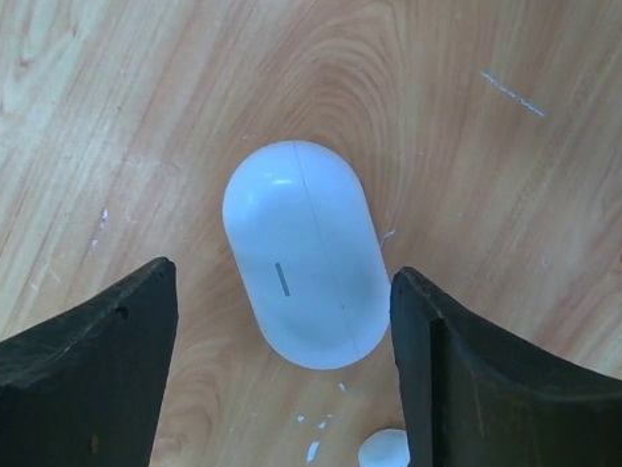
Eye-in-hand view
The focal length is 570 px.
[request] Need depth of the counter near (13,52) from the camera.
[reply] 6.3 in
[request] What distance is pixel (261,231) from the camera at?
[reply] 5.9 in
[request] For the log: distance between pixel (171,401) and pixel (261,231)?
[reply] 3.0 in
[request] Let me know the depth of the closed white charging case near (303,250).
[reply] 6.0 in
